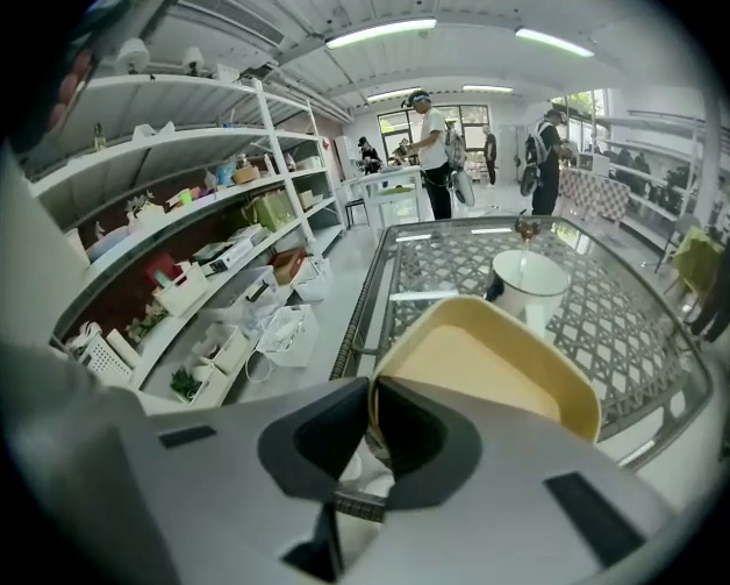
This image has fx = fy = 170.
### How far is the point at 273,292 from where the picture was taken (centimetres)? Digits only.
113

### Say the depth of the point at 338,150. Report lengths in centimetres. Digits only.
380

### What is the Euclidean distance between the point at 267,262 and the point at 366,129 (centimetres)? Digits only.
528

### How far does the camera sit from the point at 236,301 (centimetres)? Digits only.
84

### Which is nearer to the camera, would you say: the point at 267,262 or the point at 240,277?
point at 240,277

